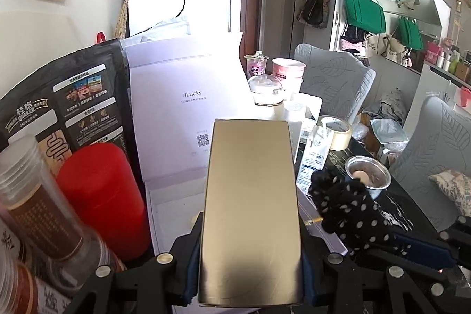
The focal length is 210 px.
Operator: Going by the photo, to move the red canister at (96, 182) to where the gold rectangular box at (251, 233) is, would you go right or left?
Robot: right
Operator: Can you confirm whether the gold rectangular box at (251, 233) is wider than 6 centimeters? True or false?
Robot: false
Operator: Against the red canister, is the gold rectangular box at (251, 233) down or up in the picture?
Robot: down
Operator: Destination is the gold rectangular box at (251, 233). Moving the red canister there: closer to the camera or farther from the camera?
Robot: closer
